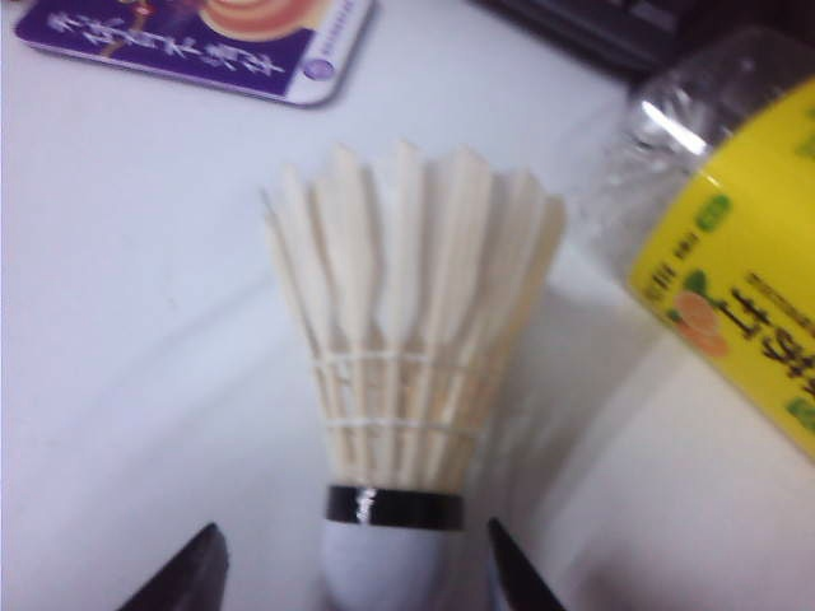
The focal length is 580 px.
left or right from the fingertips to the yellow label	right
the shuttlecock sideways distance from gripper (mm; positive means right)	+8
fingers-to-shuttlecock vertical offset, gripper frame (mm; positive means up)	+33
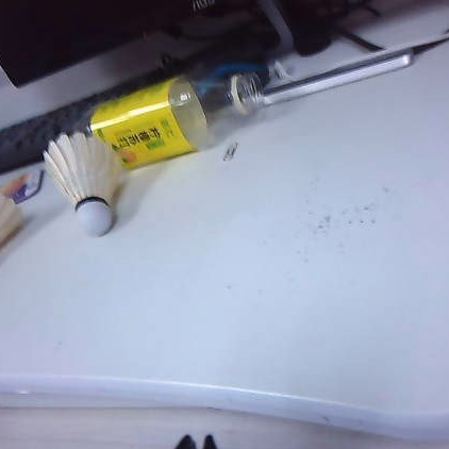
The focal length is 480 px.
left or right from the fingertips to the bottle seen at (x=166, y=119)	left
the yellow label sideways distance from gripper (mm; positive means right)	-93
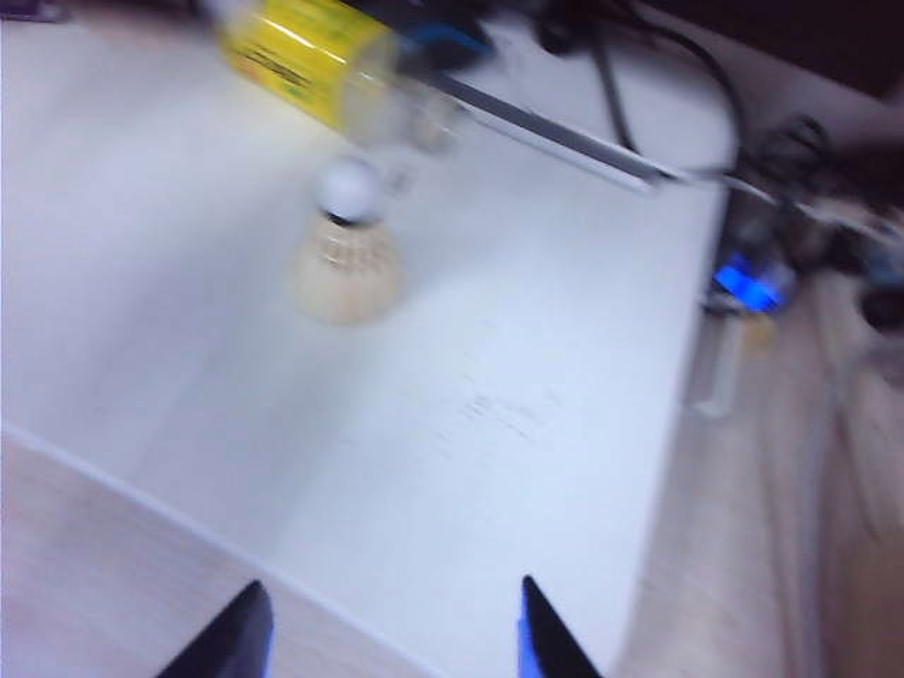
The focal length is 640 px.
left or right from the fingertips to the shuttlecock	left
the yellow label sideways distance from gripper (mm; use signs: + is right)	-89
